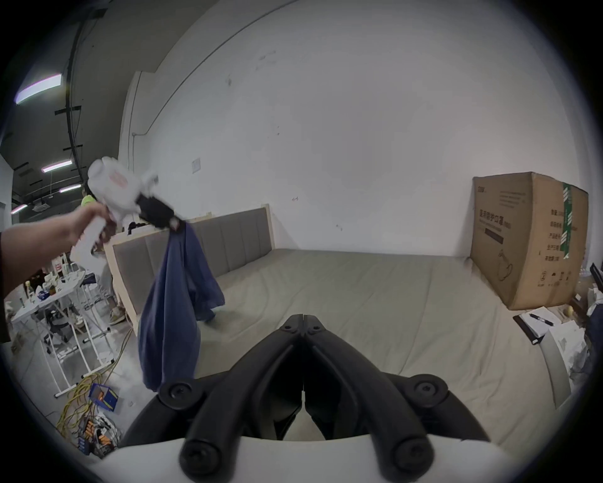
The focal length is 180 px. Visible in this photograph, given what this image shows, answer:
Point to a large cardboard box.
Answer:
[523, 241]

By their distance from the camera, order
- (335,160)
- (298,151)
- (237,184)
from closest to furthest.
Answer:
(335,160), (298,151), (237,184)

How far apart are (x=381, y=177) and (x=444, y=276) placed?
0.681 metres

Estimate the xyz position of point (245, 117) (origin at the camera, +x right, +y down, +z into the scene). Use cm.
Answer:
(-52.6, -116.4, 136.4)

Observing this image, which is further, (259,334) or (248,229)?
(248,229)

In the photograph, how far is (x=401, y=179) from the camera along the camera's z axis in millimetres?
935

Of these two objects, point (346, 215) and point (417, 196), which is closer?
point (417, 196)

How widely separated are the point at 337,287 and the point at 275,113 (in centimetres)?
138.0

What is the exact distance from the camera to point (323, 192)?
1218 millimetres

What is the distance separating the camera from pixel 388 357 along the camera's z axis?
35.7 centimetres

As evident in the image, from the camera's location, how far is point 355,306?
602 mm

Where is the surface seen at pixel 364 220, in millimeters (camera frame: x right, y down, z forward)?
(416, -143, 1128)

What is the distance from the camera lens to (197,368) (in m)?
0.360

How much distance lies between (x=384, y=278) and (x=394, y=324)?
0.325 meters

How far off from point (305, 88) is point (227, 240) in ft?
4.142

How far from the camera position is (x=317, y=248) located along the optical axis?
136.1 centimetres

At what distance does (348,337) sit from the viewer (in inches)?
18.08

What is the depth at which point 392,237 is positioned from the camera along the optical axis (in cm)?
106.1
